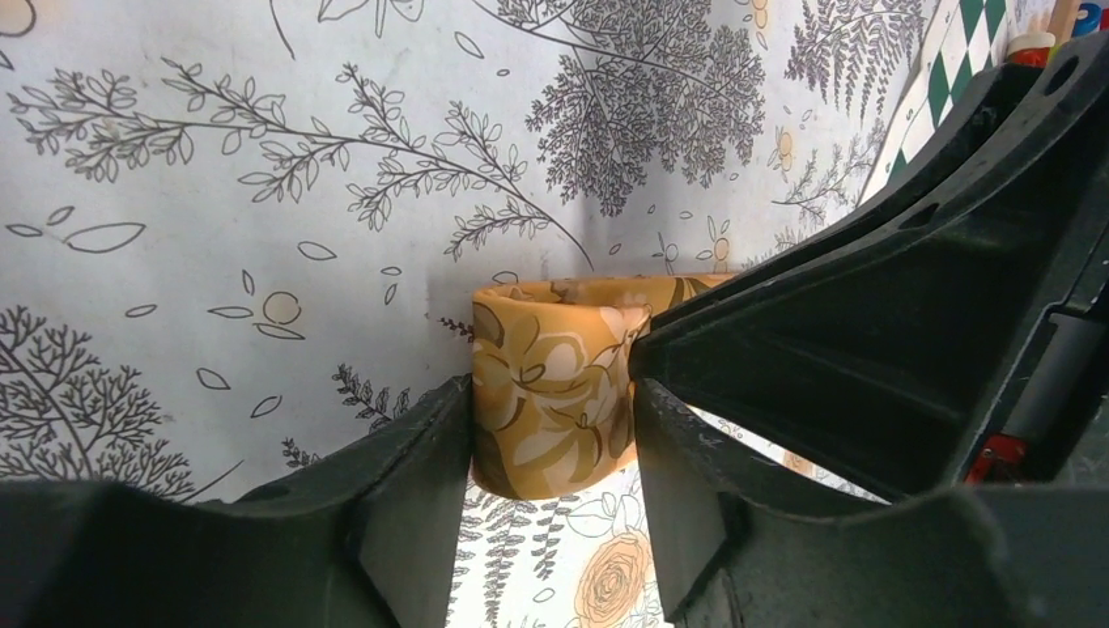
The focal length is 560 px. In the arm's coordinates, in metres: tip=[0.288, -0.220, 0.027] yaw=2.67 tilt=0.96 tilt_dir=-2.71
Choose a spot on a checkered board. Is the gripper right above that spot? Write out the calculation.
Checkered board: pixel (972, 29)
Where the gripper would land: (548, 390)
Gap right in the image ≈ 0.373 m
Gap up in the image ≈ 0.170 m
Image right, in the arm's axes = (cos(yaw), sin(yaw)) = (cos(2.67), sin(2.67)) = (-0.891, 0.454)
Image up, in the arm's axes = (-sin(yaw), cos(yaw)) = (-0.454, -0.891)
Move = gap right * image right + gap up * image up = 0.373 * (-0.891, 0.454) + 0.170 * (-0.454, -0.891) = (-0.410, 0.018) m
New position = tip + move = (0.288, -0.220) + (-0.410, 0.018) = (-0.122, -0.202) m
Distance to move = sqrt((-0.410)^2 + 0.018^2) = 0.410 m
Lined up (within 0.02 m)? 0.410 >= 0.02, so no
